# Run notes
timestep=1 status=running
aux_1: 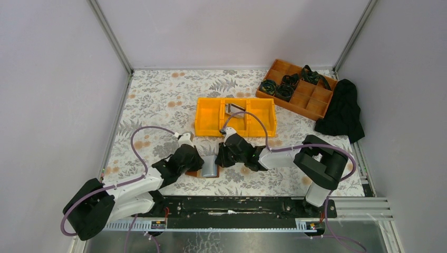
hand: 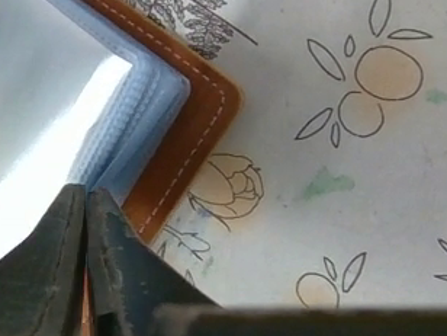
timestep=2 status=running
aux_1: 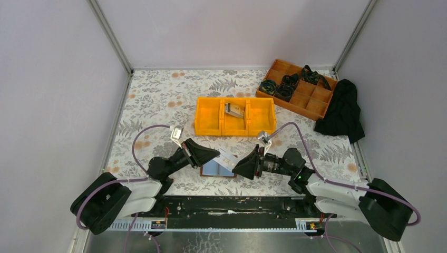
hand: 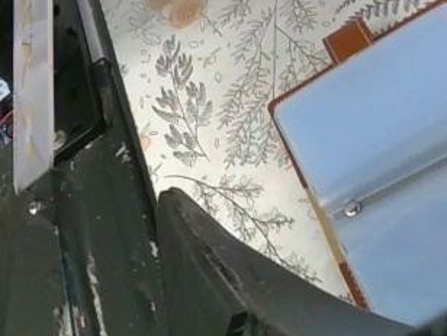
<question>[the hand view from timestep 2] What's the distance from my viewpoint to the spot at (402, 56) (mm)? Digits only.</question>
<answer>307</answer>
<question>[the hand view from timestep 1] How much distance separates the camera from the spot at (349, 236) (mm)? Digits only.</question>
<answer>146</answer>
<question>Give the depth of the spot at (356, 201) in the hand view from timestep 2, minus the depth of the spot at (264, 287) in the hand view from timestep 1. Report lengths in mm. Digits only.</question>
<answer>132</answer>
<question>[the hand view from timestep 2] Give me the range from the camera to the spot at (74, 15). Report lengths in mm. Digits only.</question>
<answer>488</answer>
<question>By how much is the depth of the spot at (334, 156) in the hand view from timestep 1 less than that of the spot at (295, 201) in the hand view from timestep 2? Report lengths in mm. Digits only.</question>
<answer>174</answer>
